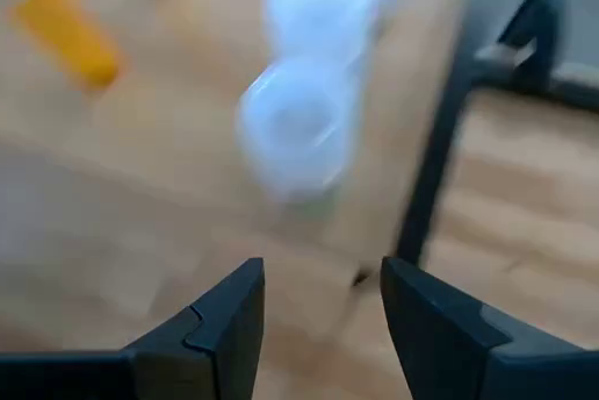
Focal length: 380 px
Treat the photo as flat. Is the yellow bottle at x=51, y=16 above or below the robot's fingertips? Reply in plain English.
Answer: In the photo, the yellow bottle at x=51, y=16 is above the robot's fingertips.
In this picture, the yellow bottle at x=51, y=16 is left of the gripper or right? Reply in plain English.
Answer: Left, no doubt.
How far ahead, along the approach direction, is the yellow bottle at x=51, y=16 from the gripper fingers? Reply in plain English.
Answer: 0.062 m along the approach axis.
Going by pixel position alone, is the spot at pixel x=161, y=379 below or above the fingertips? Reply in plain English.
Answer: The spot at pixel x=161, y=379 appears below the fingertips in the shot.
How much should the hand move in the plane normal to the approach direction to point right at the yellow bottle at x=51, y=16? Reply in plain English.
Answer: It's 0.103 m to the left and 0.074 m up.
